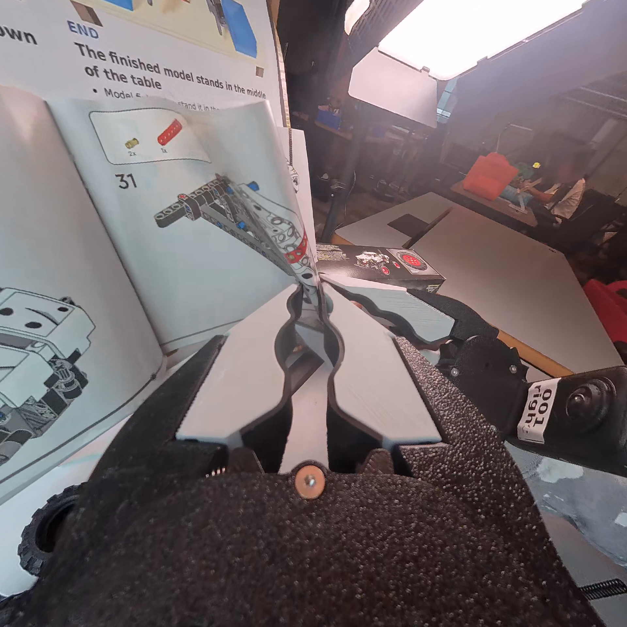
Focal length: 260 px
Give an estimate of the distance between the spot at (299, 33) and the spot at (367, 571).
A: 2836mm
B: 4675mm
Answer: B
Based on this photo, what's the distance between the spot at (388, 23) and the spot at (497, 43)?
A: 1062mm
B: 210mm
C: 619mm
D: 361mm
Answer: B
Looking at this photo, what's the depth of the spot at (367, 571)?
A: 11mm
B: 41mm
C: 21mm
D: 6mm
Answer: B
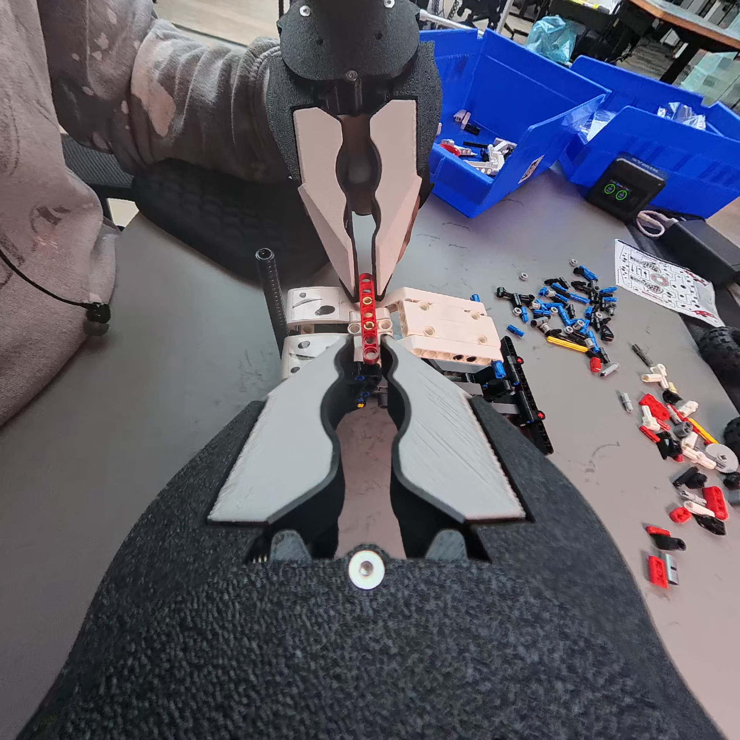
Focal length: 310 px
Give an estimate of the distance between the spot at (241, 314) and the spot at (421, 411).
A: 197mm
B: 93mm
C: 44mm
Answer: A
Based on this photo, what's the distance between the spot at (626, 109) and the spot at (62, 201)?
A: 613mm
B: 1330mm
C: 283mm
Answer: A
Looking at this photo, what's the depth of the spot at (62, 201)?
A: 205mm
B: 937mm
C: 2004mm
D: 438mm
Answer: A
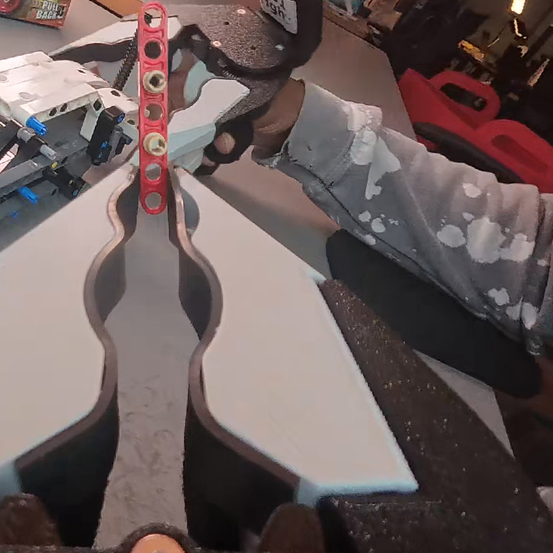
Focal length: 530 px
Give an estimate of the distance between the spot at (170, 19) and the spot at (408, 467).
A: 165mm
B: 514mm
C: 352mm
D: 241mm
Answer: C
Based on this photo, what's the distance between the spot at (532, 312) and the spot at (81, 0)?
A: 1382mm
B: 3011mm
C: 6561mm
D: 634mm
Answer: D
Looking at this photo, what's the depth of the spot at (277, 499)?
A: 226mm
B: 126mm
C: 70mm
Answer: C
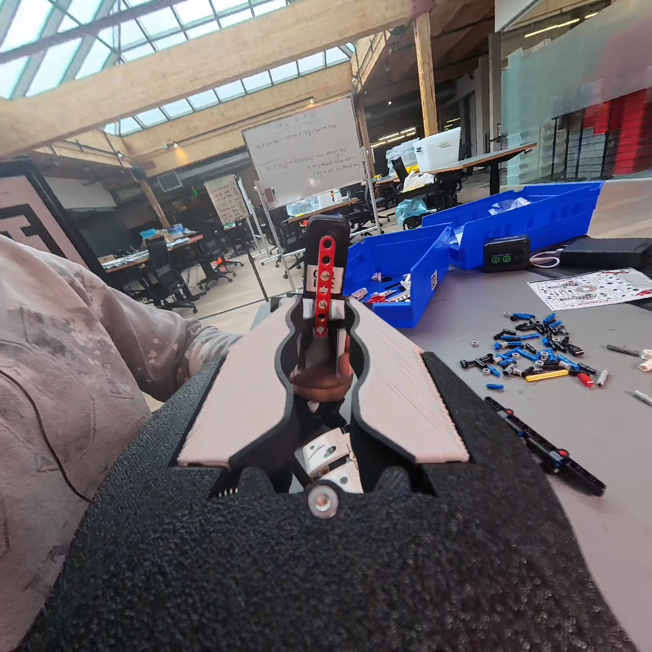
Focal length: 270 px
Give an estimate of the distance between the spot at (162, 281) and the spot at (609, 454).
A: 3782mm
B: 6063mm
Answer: A
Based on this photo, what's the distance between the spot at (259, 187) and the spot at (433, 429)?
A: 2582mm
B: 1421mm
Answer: A
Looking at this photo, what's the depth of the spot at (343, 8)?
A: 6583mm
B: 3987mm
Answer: B
